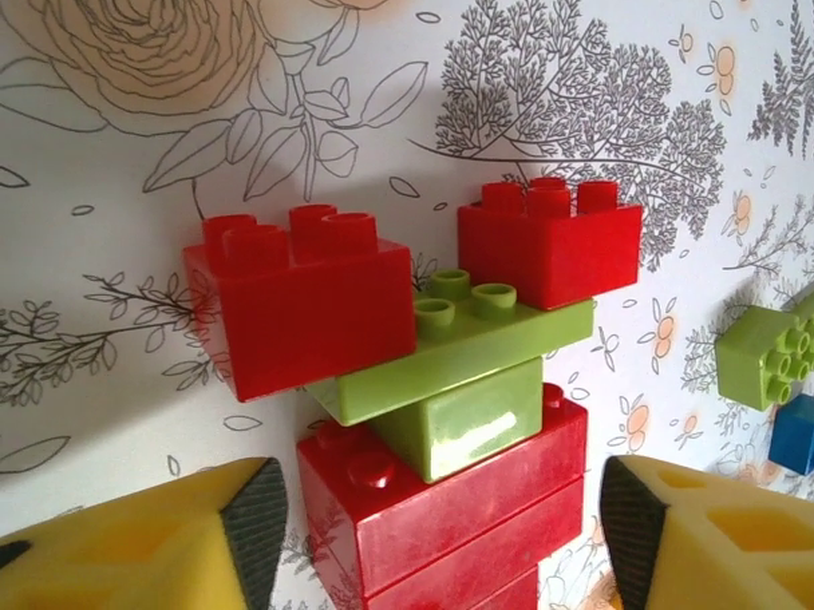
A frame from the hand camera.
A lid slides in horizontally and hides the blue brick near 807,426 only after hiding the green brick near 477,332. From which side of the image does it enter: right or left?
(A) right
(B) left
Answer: B
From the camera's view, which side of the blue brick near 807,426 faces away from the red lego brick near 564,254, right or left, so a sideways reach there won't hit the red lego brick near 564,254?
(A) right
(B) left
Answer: A
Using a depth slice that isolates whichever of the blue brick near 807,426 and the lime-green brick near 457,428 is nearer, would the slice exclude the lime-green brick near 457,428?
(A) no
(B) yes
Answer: A
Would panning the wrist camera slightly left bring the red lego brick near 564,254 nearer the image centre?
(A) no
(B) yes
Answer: A
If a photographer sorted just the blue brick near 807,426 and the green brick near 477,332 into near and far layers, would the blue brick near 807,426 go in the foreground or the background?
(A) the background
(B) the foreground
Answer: A
